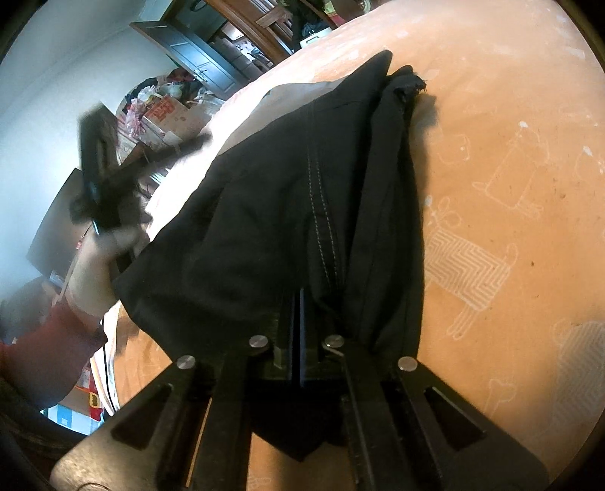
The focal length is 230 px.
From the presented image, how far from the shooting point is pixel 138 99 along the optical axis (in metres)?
1.262

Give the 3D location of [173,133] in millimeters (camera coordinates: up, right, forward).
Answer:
(835, -967, 1441)

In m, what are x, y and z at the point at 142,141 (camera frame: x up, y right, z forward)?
(0.810, -1.248, 1.396)

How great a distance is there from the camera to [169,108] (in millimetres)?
1439

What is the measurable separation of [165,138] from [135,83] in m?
0.827

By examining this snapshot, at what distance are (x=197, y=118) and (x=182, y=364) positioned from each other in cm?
205.4

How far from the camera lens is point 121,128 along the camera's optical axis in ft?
4.214

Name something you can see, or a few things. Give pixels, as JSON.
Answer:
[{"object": "black garment", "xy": [284, 208]}]

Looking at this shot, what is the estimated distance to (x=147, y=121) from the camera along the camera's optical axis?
1308 mm

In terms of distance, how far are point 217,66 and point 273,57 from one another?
0.872m

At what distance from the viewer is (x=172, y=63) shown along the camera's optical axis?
1553 mm

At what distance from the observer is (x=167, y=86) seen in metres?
1.465

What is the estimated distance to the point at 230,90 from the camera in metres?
1.985

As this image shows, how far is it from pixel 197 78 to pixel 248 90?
156.4 cm

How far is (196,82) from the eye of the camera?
1.664m
